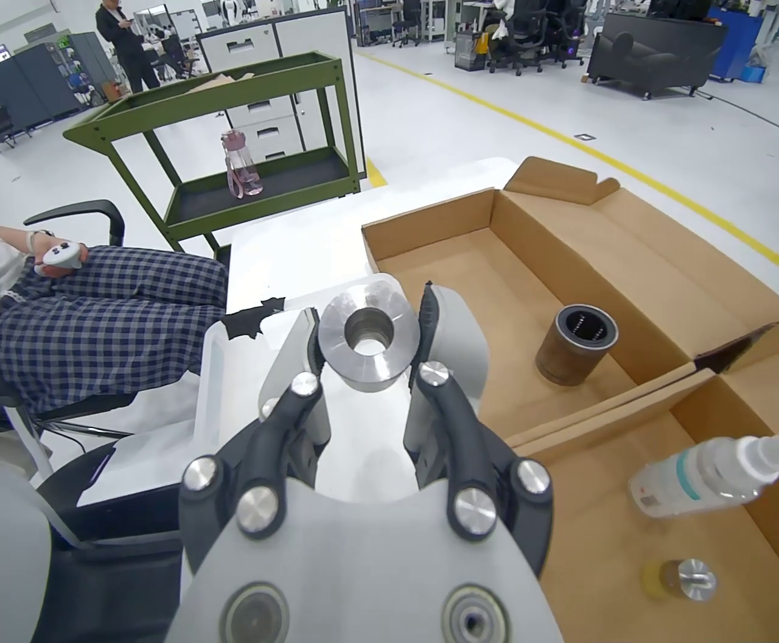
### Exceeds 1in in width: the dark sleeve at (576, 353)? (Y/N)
Y

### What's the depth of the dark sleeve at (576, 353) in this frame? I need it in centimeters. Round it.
Approximately 25cm

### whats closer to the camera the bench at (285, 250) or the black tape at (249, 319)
The black tape

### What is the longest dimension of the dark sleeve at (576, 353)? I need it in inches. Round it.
Approximately 3in

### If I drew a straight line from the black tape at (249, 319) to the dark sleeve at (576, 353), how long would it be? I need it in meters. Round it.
Approximately 0.31m

